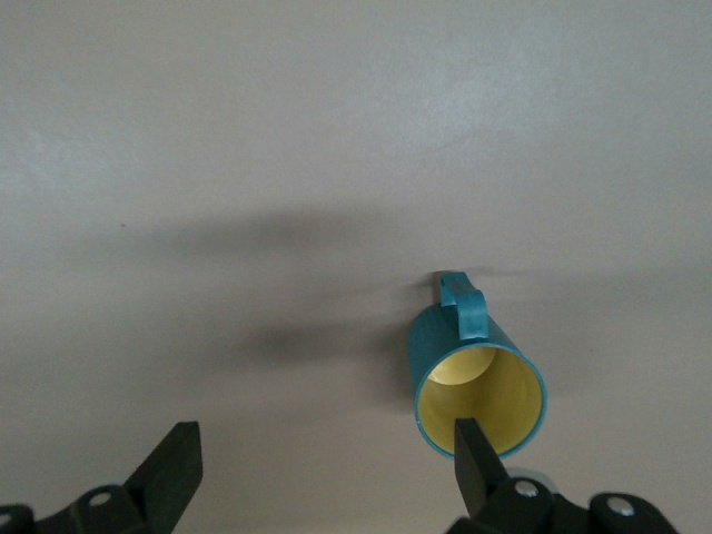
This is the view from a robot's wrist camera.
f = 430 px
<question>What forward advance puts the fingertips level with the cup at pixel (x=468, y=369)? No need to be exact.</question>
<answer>For the fingertips to be even with the cup at pixel (x=468, y=369), the arm must advance 0.18 m.</answer>
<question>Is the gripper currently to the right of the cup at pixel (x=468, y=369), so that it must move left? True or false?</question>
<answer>False.</answer>
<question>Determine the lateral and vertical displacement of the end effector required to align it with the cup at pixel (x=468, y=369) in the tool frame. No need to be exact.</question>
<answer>In the gripper frame, pointing the fingers straight at the cup at pixel (x=468, y=369) calls for a shift of 0.10 m to the right and 0.04 m down.</answer>
